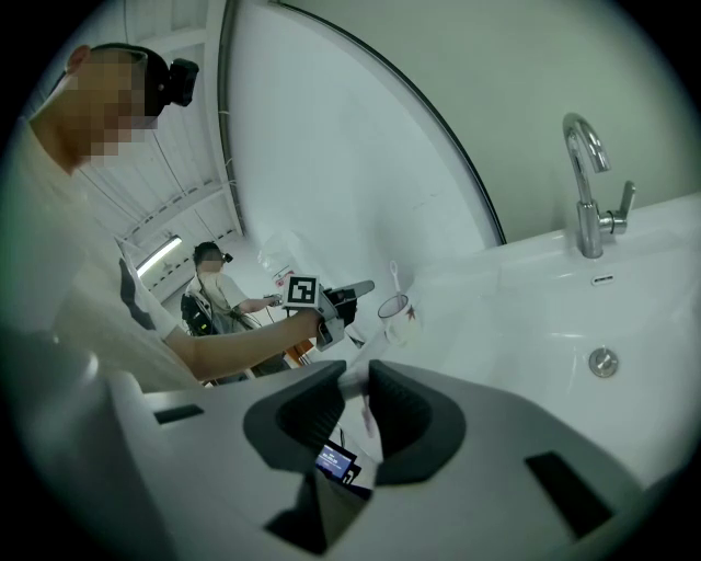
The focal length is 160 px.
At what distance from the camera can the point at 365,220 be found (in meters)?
0.642

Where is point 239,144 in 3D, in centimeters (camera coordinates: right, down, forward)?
(-104.1, -123.2, 107.4)

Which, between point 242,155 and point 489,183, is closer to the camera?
point 489,183

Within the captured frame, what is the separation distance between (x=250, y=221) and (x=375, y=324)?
2.638m

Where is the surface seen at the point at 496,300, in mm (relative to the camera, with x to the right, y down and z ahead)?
(308, 47, 290)

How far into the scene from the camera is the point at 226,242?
3.226 meters

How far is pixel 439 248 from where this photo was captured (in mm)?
476

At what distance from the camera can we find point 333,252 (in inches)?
38.74

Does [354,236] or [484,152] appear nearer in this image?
[484,152]

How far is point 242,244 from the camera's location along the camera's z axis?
3.344 m

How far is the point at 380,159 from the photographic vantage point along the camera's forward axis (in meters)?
0.434

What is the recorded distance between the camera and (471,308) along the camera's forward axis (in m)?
0.323

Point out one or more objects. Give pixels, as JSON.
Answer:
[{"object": "thin pale toothbrush", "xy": [368, 424]}]

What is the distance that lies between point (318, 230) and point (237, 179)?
71.02 inches

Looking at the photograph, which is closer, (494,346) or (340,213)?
(494,346)

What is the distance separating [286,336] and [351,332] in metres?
1.512

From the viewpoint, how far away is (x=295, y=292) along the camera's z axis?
0.995 feet

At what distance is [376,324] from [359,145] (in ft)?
3.466
